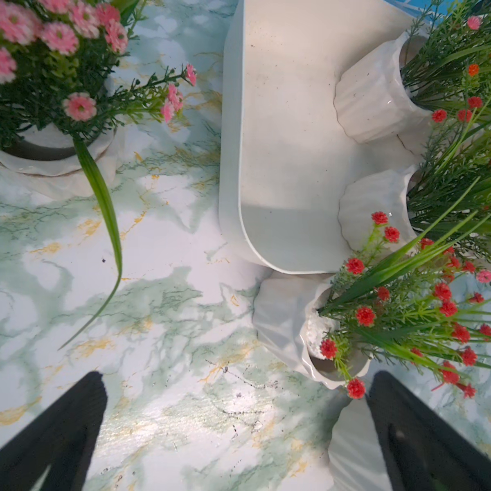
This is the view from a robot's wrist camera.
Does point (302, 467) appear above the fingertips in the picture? no
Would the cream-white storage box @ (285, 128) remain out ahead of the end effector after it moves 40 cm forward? no
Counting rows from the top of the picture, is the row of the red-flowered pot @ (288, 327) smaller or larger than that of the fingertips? smaller
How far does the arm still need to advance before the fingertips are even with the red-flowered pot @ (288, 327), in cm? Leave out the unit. 10.5
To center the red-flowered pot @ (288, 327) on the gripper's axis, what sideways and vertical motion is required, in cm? right: 4.6 and down: 7.8
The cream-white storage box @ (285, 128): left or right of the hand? right
